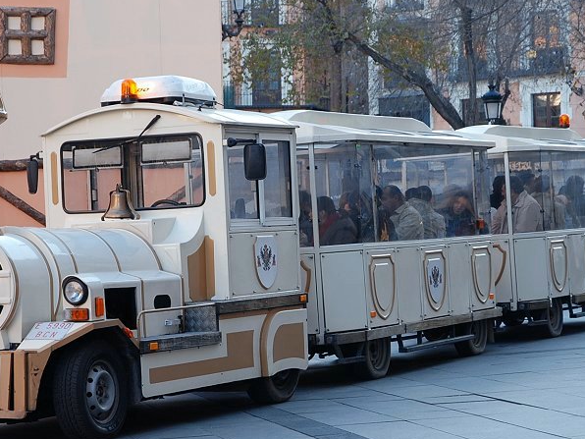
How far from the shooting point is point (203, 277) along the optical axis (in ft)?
36.0

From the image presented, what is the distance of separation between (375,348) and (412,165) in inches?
85.0

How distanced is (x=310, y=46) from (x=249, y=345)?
19.7m

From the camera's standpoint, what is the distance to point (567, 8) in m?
30.8

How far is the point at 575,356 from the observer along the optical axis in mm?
14643

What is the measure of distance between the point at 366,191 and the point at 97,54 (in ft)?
25.7

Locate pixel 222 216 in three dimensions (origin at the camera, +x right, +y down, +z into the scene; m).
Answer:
(-0.61, -0.03, 11.00)

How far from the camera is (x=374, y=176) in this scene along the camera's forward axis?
532 inches

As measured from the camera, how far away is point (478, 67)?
36.9 metres

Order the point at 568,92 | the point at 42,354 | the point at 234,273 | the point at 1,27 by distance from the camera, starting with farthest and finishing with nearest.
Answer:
the point at 568,92
the point at 1,27
the point at 234,273
the point at 42,354

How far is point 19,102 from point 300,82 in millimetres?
19103

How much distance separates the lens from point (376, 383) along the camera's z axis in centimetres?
1312

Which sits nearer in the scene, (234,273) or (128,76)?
(234,273)

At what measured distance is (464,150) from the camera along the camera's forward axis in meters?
15.4

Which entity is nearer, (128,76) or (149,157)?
(149,157)

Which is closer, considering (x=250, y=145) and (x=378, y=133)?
(x=250, y=145)

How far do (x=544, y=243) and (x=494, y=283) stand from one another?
5.01 feet

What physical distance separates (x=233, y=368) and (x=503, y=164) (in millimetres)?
6948

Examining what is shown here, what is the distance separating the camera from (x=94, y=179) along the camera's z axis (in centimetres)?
1172

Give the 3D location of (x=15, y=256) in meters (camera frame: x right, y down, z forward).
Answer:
(-2.11, 0.28, 9.68)

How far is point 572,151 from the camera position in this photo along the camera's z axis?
18.3m

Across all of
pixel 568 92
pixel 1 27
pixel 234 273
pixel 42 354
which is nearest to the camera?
pixel 42 354

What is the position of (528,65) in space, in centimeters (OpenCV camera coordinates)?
(813, -531, 4350)
